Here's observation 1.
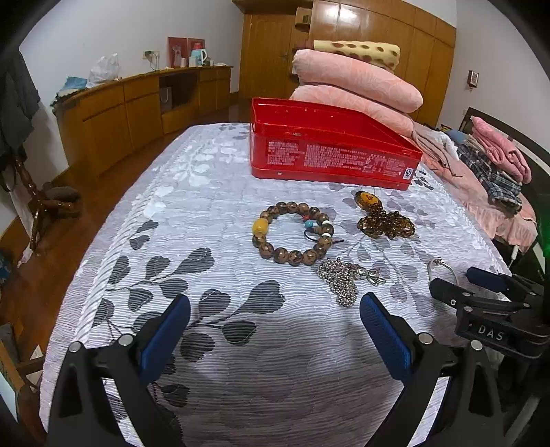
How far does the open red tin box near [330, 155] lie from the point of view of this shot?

about 0.235 meters

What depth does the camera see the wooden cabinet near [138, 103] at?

about 1.105 meters

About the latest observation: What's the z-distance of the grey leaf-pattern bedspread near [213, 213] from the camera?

about 0.195 meters

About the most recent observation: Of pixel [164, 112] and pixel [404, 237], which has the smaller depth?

pixel [404, 237]

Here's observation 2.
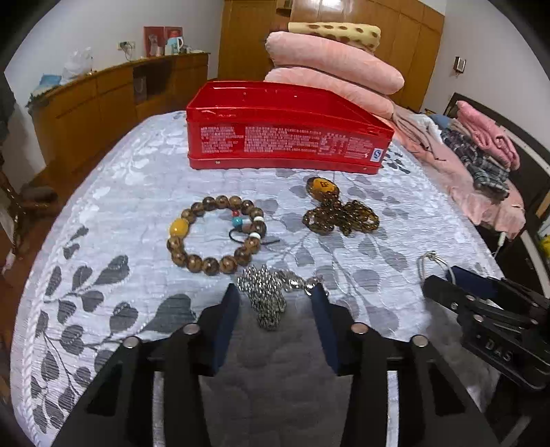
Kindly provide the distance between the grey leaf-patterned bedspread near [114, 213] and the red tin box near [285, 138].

about 0.185 meters

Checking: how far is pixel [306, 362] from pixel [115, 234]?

about 0.171 meters

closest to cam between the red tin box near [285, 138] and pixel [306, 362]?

pixel [306, 362]

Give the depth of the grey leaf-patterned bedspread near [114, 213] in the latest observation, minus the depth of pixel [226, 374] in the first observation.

0.054 meters

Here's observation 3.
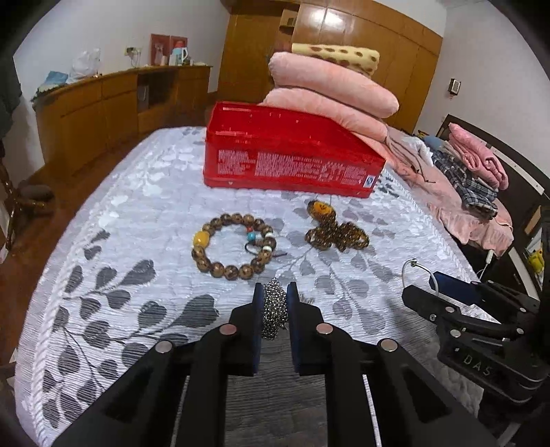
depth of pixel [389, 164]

about 0.763 meters

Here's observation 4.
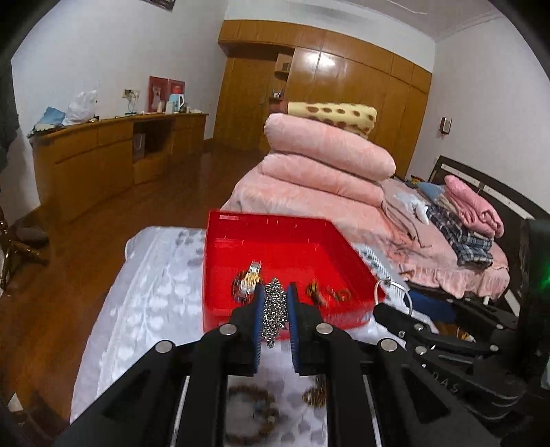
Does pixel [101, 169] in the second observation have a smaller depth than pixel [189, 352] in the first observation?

no

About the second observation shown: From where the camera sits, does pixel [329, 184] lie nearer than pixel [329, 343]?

no

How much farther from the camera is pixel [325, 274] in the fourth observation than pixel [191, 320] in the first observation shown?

0.274 meters

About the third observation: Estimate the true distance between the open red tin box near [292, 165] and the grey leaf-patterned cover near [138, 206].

about 0.184 meters

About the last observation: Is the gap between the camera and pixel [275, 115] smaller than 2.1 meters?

yes

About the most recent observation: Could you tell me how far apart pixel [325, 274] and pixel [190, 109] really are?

about 2.612 meters

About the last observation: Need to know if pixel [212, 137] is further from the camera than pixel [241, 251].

yes

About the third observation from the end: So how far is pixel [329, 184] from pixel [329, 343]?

about 0.166 meters

